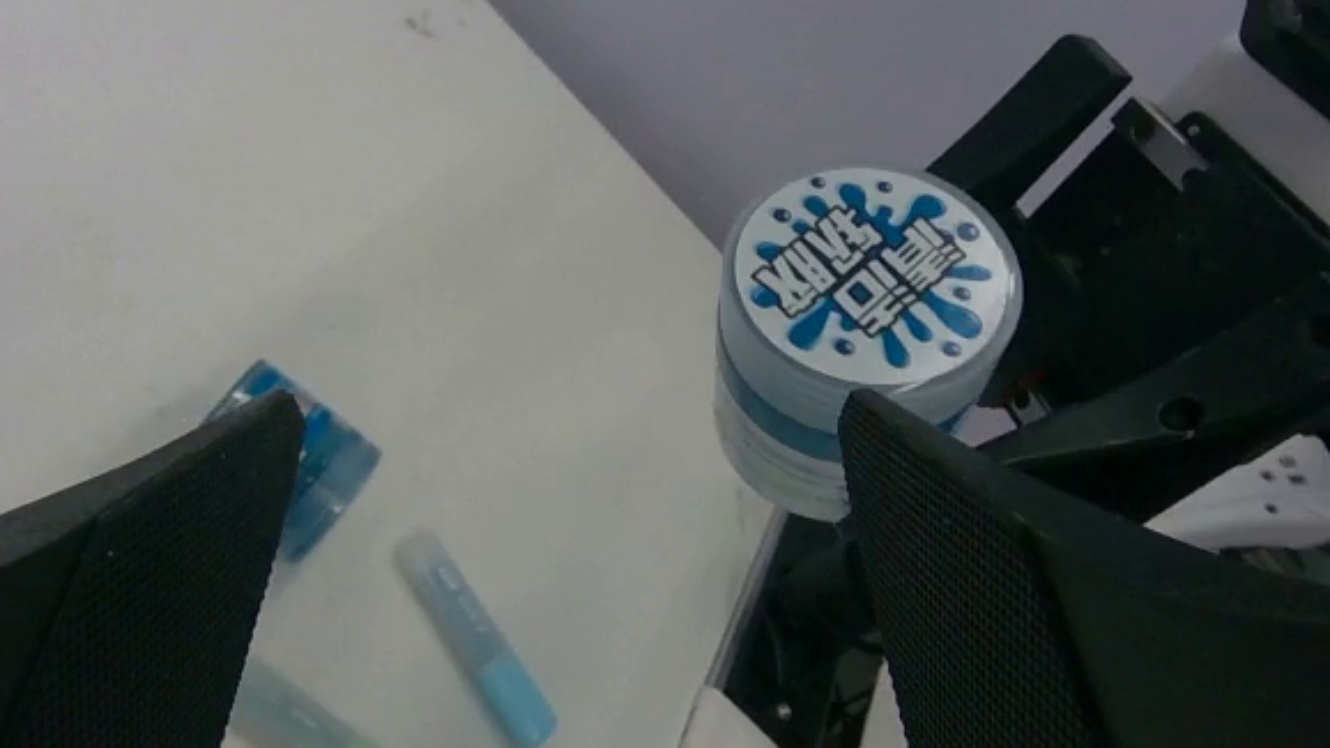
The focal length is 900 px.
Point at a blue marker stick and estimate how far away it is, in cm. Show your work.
Pixel: (484, 654)
Opposite edges: (408, 540), (542, 741)
Size in the image = √((542 − 408)² + (741 − 540)²) = 242 px
True size ≈ 11.9 cm
Depth = focal length × true size / size in the image = 900 × 11.9 / 242 = 44.3 cm
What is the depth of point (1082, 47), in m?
0.243
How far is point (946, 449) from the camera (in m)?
0.113
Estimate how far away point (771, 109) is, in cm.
75.3
